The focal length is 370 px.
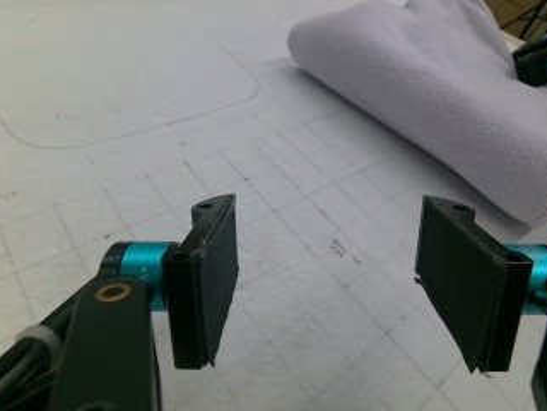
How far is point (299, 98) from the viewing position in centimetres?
24.5

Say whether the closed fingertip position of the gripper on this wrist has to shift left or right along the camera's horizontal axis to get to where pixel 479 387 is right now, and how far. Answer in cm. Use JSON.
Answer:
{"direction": "right", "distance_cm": 6.0}

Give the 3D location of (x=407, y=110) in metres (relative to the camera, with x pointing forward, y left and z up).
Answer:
(0.206, -0.076, 0.054)

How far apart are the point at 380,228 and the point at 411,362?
0.06 meters

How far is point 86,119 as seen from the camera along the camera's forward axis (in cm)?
19.7

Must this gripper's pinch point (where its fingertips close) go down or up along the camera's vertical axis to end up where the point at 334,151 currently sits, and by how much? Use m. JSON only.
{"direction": "up", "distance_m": 0.038}

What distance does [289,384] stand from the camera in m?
0.12

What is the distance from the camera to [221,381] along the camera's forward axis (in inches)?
4.74

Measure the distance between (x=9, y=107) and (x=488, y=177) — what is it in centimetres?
24.7

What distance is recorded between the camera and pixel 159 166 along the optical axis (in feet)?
0.60

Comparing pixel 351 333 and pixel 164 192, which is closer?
pixel 351 333

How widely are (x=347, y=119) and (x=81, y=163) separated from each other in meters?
0.15

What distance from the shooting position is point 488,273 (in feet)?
0.23

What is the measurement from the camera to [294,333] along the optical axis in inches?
5.33

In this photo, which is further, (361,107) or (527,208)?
(361,107)

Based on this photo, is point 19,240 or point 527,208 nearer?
point 19,240

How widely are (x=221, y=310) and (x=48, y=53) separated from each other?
22.7cm

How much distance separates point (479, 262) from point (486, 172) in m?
0.13

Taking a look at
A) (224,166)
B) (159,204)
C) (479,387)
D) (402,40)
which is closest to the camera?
(479,387)

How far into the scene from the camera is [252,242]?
0.524 feet

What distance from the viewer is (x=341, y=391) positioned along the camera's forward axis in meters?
0.12

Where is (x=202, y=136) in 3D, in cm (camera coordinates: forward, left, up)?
(20.3, 3.8, 3.7)

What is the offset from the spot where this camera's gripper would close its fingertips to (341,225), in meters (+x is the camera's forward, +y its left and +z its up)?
(0.062, -0.017, -0.002)

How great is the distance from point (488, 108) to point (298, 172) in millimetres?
104

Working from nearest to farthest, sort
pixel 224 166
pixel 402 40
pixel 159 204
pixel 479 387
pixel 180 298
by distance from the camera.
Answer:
pixel 180 298 → pixel 479 387 → pixel 159 204 → pixel 224 166 → pixel 402 40

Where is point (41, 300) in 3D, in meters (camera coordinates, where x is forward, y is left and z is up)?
(0.130, 0.079, -0.032)

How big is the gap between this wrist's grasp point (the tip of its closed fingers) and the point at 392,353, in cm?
6.0
